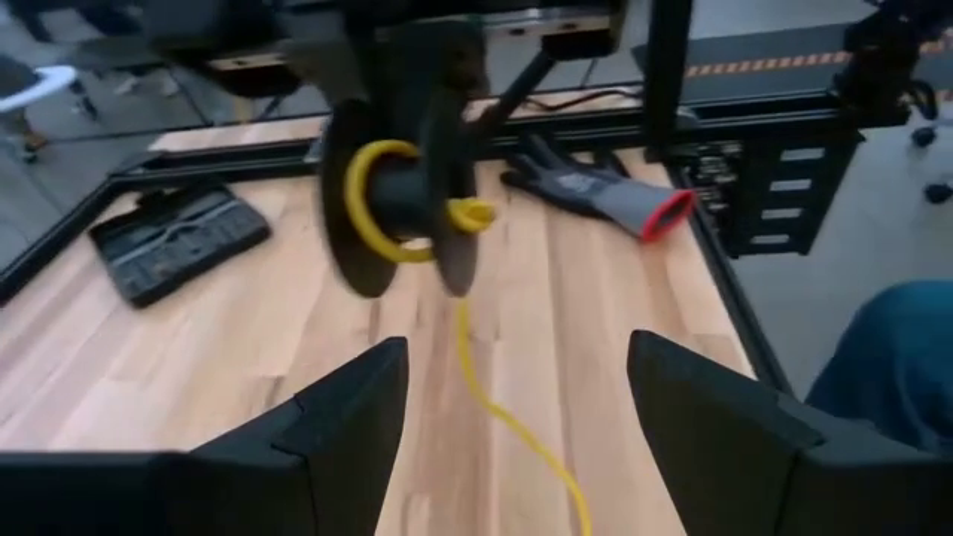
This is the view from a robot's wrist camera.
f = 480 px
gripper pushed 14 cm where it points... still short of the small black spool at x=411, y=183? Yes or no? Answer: no
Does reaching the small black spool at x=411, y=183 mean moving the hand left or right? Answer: left
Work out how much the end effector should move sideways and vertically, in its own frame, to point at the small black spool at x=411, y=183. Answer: left 3.3 cm; up 2.9 cm
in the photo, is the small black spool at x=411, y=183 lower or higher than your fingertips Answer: higher
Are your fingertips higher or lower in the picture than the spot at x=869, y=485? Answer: higher
